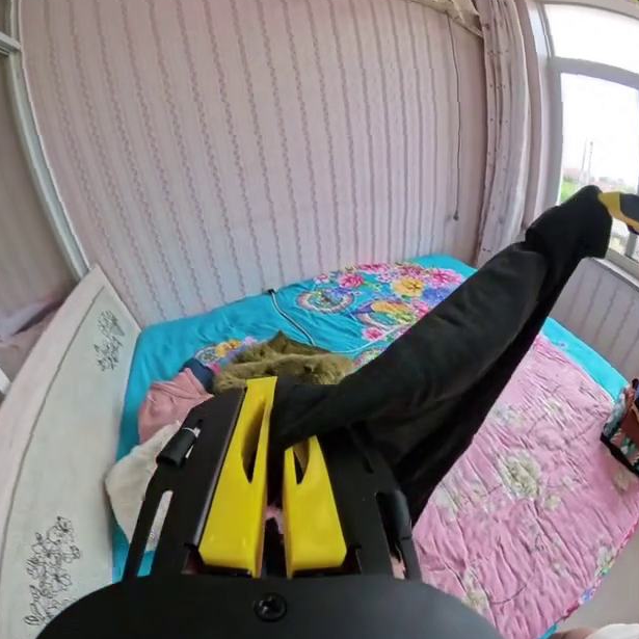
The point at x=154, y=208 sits 4.6 feet from the camera.
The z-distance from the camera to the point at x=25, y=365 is 1.9 feet.
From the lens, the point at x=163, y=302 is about 5.7 feet away.
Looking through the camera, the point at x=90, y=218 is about 4.1 feet away.
